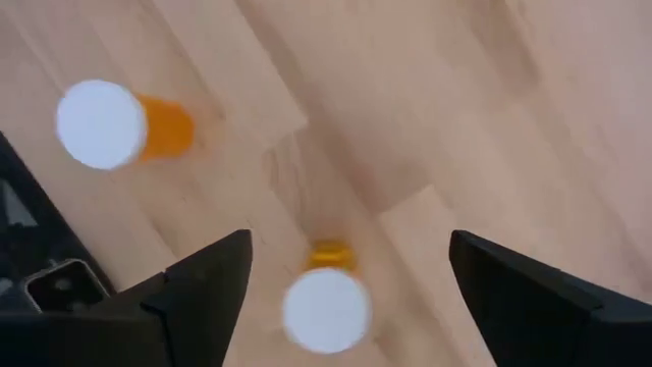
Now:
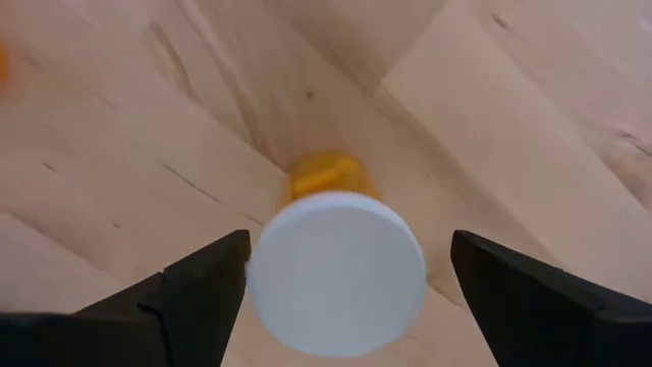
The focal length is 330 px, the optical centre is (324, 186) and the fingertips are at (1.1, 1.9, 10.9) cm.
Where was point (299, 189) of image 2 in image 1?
[316, 258]
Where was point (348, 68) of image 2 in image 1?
[366, 199]
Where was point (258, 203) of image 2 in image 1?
[292, 261]
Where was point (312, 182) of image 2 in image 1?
[325, 257]
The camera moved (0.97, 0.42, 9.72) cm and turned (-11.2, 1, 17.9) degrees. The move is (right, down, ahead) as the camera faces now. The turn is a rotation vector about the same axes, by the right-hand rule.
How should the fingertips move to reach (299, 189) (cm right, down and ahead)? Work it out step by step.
Same point in image 1: (316, 258)
Lens distortion: small
With the camera's turn undone = (316, 258) rotated by (11.2, -1, -17.9) degrees = (323, 193)
Shift in x = 323 - 299 = 24 px
Pixels from centre = 323 - 324 = -1 px
Depth = (focal length * move right - pixels from centre * move ahead) / shift = (330 * 0.97 - (-1) * 9.72) / 24 = (320.1 - (-9.72)) / 24 = 329.82 / 24 = 13.7 cm
Right of the camera = (x - centre x) * depth / focal length = (299 - 324) * 13.7 / 330 = -1.0 cm
Down from the camera = (y - centre y) * depth / focal length = (189 - 186) * 13.7 / 330 = 0.1 cm
Offset = (right, down, depth) - fingertips = (-1.0, 0.1, 13.7) - (1.1, 1.9, 10.9) = (-2.1, -1.8, 2.8) cm
Between the fingers? no
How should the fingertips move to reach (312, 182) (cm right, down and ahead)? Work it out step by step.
Same point in image 1: (325, 257)
Lens distortion: small
With the camera's turn undone = (325, 257) rotated by (11.2, -1, -17.9) degrees = (331, 190)
Shift in x = 331 - 312 = 19 px
Pixels from centre = 331 - 324 = 7 px
Depth = (focal length * move right - pixels from centre * move ahead) / shift = (330 * 0.97 - 7 * 9.72) / 19 = (320.1 - 68.04) / 19 = 252.06 / 19 = 13.3 cm
Right of the camera = (x - centre x) * depth / focal length = (312 - 324) * 13.3 / 330 = -0.5 cm
Down from the camera = (y - centre y) * depth / focal length = (182 - 186) * 13.3 / 330 = -0.2 cm
Offset = (right, down, depth) - fingertips = (-0.5, -0.2, 13.3) - (1.1, 1.9, 10.9) = (-1.6, -2.1, 2.4) cm
Between the fingers? no
